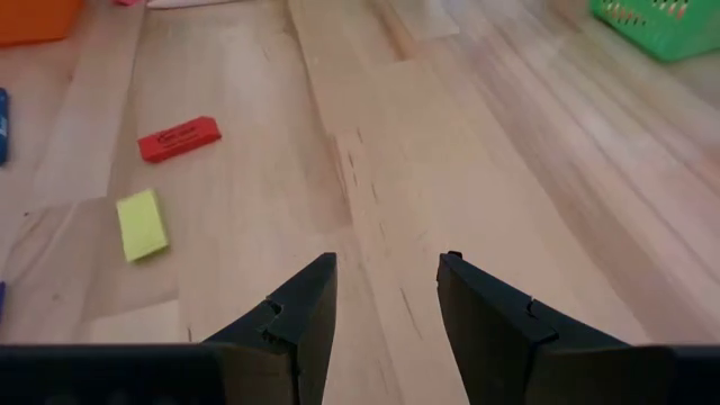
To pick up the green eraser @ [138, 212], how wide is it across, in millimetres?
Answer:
22 mm
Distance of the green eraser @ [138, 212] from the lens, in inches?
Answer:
7.9 in
